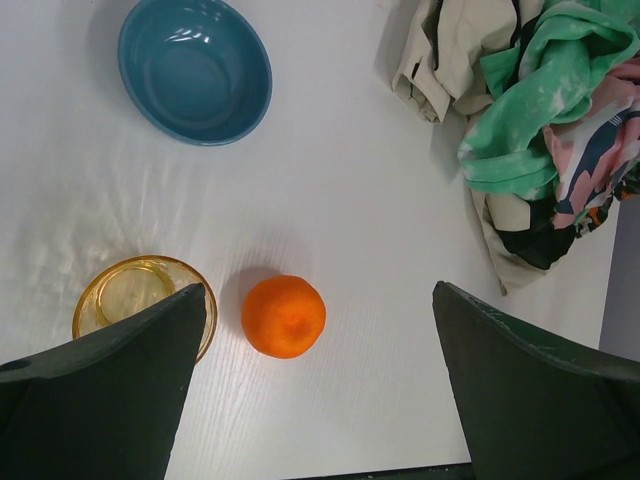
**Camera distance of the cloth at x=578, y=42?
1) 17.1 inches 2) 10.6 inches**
1)

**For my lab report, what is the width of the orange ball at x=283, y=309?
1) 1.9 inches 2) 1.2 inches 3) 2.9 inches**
3)

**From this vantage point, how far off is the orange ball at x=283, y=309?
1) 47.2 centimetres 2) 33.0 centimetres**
2)

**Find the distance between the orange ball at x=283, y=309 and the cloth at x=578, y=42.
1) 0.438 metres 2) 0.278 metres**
1)

